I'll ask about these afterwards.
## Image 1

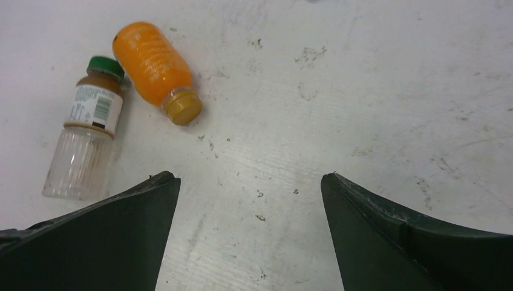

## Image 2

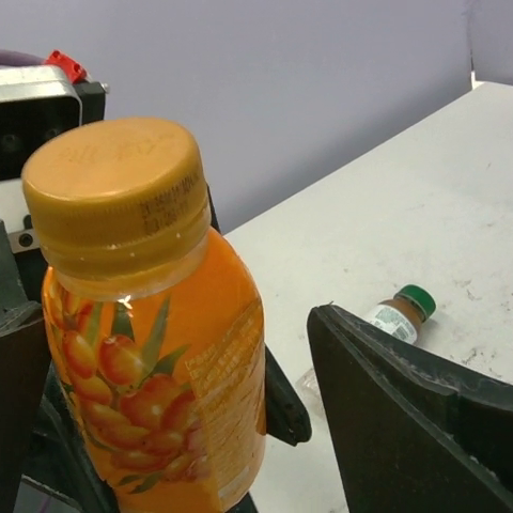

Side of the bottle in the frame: left.
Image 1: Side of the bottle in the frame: left.
